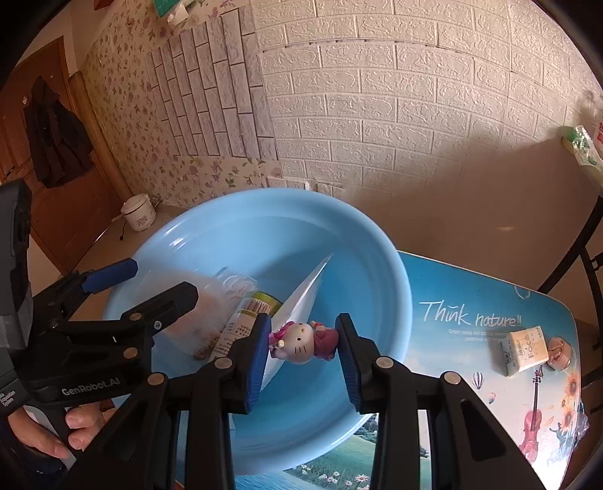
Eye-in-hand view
Q: how far is point <116, 169> from point <320, 233> in real life
Measure in millimetres. Answer in JSON.
A: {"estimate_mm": 2078}
Q: How much distance separates the camera from point <438, 389>, in millimetres? Answer in JSON.
A: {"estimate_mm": 60}
Q: Which has more distance from the camera: point <433, 162> or point <320, 233>? Answer in JSON.
A: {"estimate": "point <433, 162>"}
